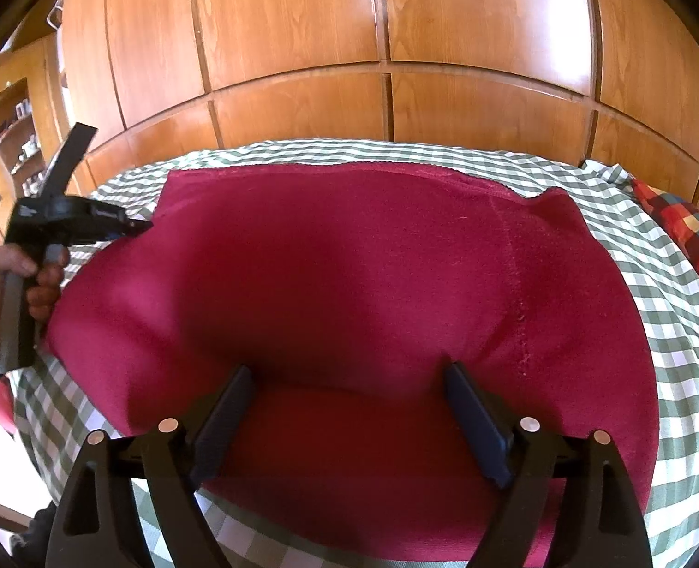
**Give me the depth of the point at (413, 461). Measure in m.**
0.082m.

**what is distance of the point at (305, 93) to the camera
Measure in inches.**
18.0in.

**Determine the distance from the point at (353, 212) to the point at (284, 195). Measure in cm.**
5.3cm.

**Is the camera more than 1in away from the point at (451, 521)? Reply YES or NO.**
YES.

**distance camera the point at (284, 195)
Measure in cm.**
17.9cm.

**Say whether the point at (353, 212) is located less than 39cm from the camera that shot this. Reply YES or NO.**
YES.

